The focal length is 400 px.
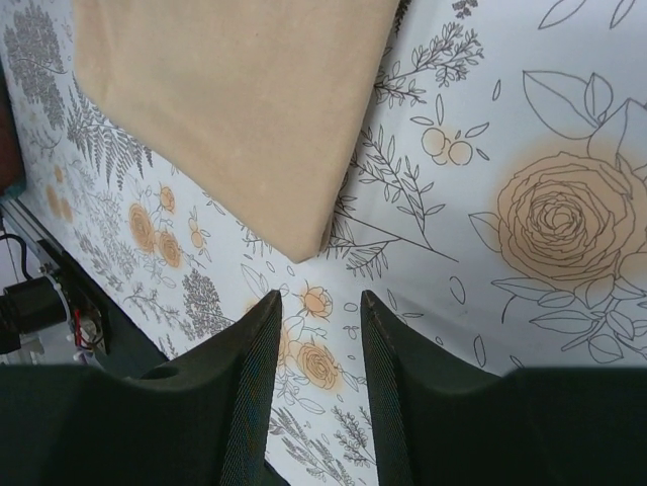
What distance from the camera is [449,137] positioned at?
0.442 ft

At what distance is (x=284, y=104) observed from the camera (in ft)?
0.543

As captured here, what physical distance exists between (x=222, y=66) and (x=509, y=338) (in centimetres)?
16.7

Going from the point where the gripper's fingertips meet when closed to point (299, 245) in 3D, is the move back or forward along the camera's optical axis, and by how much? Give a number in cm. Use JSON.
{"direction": "forward", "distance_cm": 2.4}

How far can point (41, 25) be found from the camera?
1.088ft

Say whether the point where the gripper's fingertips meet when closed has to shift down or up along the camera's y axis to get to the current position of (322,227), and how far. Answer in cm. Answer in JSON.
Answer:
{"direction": "up", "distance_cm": 2.8}

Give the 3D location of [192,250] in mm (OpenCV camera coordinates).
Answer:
(-89, 2, 269)

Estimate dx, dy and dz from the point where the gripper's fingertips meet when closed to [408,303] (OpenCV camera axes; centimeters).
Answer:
(3.7, 0.4, 1.5)

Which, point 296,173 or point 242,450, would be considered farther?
point 296,173

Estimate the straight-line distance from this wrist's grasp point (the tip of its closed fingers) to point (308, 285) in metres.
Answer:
0.052

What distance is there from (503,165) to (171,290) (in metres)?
0.259

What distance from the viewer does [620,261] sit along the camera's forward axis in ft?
0.369

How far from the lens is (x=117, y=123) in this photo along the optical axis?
10.03 inches

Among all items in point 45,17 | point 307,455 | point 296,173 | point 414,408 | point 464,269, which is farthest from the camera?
point 45,17

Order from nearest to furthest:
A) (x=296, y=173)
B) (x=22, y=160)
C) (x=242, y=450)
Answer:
(x=242, y=450) → (x=296, y=173) → (x=22, y=160)

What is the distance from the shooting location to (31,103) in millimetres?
402

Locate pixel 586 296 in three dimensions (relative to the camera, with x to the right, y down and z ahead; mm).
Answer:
(80, 15, 120)

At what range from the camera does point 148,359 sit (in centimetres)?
38.7

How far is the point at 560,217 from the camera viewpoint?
119mm

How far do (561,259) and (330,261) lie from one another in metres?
0.096

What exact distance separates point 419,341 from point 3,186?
574mm

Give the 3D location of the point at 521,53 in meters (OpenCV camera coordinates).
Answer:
(0.057, -0.056, 0.114)

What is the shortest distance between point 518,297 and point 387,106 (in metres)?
0.082

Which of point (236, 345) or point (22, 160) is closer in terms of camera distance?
point (236, 345)

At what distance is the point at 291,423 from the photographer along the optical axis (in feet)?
0.812

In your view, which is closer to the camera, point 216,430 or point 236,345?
point 216,430

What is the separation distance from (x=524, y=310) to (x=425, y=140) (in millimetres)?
68
